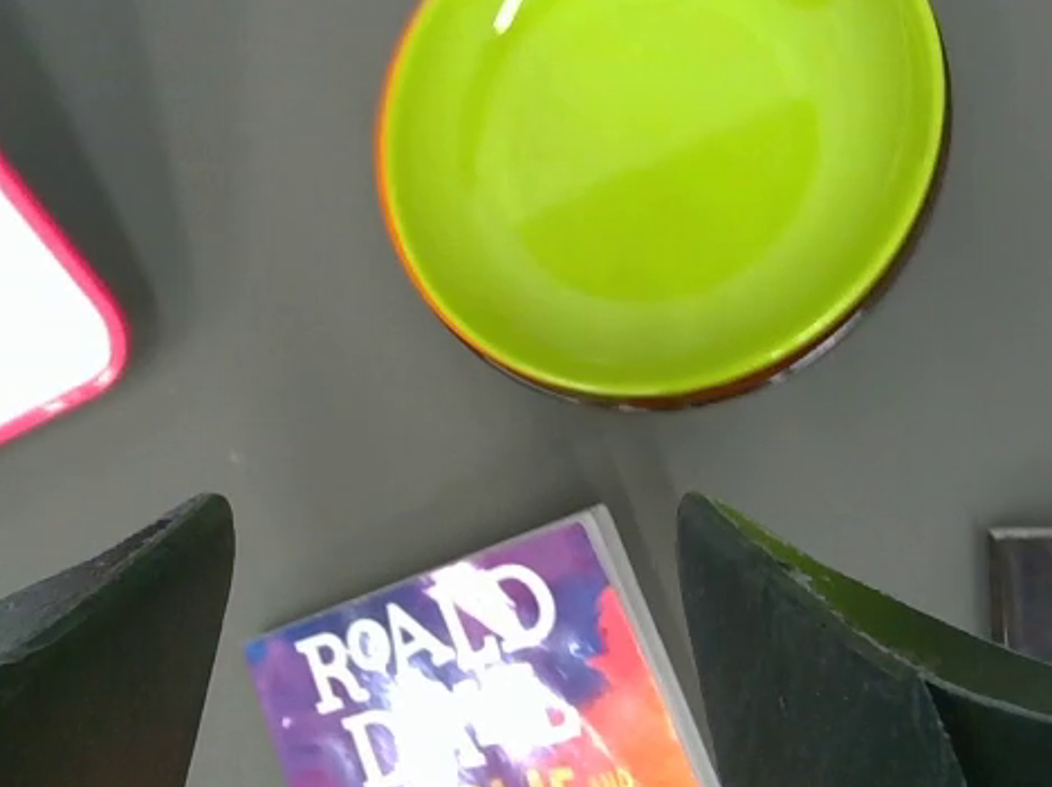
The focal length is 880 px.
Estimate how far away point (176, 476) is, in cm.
31.3
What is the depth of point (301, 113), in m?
0.306
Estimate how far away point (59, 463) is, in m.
0.329
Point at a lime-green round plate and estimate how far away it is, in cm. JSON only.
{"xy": [662, 110], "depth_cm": 25.6}
